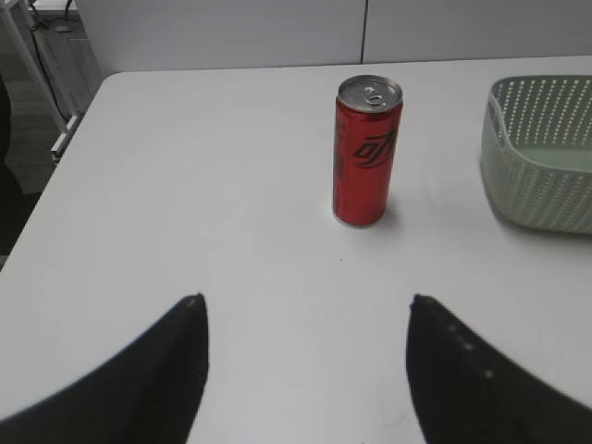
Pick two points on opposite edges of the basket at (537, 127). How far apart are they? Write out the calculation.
True span ~ 15.9 cm
Edges: (536, 77), (536, 228)
Span in pixels = 228 - 77 = 151 px
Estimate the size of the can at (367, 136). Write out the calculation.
True span ~ 14.5 cm
Edges: (364, 225), (370, 74)
Span in pixels = sqrt((370 - 364)**2 + (225 - 74)**2) = 151 px
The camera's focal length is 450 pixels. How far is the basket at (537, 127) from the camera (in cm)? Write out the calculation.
Depth = focal length * true span / span in pixels = 450 * 15.9 / 151 = 47.4 cm
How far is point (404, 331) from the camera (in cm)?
37.4
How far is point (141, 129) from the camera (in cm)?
57.3
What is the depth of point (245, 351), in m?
0.363
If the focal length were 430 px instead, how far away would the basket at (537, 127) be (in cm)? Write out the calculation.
Depth = focal length * true span / span in pixels = 430 * 15.9 / 151 = 45.3 cm
